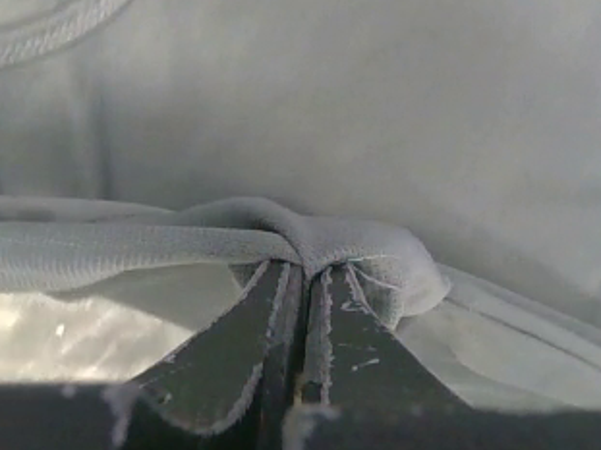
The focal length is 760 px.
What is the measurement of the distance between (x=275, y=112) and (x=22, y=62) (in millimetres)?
93

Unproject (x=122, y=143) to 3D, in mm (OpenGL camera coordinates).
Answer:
(-65, 30, -280)

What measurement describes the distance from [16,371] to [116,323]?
0.04 m

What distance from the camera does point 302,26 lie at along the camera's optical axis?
0.942 feet

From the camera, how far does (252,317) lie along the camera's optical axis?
0.341 ft

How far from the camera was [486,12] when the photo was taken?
12.11 inches

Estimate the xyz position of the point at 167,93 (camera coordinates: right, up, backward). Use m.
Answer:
(-0.049, 0.049, -0.280)

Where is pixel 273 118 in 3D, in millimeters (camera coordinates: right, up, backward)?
(-10, 42, -294)

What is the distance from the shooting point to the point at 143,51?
0.27 meters

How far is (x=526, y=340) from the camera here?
345 mm

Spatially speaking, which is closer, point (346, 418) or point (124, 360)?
point (346, 418)

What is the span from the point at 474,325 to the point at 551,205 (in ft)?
0.22

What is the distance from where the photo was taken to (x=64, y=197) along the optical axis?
280 millimetres

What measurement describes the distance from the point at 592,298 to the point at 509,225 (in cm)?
6.6

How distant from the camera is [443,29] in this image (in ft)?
1.00

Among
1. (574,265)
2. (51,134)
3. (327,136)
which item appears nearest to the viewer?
(51,134)

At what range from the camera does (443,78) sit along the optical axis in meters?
0.31

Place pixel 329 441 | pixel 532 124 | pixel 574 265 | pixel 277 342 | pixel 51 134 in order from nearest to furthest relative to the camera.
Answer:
pixel 329 441, pixel 277 342, pixel 51 134, pixel 532 124, pixel 574 265

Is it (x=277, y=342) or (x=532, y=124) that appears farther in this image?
(x=532, y=124)

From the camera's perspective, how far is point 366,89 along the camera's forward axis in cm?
30.2

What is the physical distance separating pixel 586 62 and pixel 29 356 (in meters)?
0.26

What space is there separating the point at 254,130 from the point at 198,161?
0.080 feet

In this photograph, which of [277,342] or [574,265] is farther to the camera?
[574,265]
